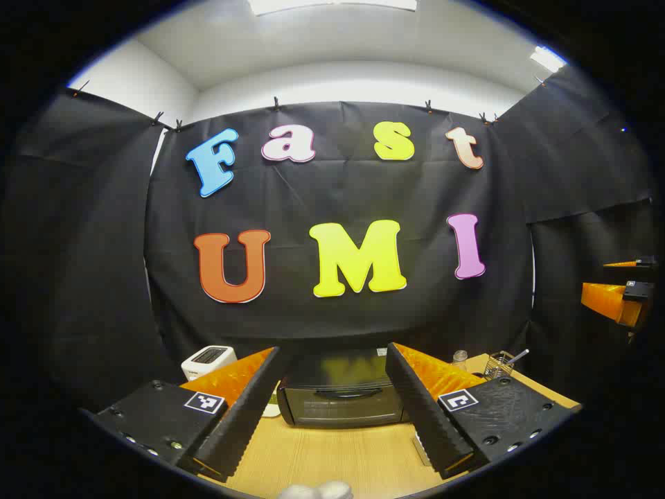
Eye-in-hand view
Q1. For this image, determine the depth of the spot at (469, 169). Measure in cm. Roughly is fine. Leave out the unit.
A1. 80

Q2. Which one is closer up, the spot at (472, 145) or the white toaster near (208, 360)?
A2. white toaster near (208, 360)

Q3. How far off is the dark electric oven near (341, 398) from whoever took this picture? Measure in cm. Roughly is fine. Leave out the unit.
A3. 34

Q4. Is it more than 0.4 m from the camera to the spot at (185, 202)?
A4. Yep

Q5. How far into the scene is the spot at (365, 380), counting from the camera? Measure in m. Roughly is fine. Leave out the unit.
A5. 0.39

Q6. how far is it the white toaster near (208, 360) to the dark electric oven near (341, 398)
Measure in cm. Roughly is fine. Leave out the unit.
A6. 42

